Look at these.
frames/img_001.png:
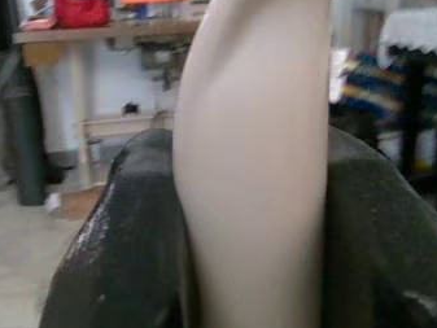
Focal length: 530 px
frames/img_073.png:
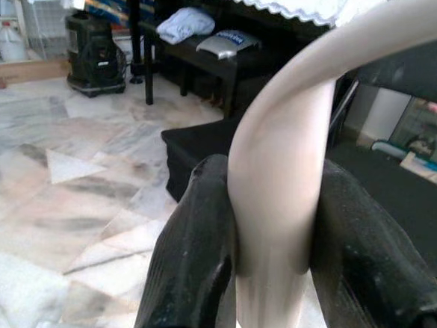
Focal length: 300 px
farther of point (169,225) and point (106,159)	Point (106,159)
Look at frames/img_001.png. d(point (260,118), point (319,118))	0.3 inches
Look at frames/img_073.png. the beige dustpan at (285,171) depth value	2.4 inches
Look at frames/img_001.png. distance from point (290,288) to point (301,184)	0.6 inches
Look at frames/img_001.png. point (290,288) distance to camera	2.8 inches
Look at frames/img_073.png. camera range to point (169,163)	41.6 inches
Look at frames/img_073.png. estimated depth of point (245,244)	2.8 inches
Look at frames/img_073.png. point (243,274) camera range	3.1 inches
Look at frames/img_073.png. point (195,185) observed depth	2.8 inches
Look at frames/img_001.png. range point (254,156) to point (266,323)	1.0 inches
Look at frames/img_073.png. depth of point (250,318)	3.5 inches
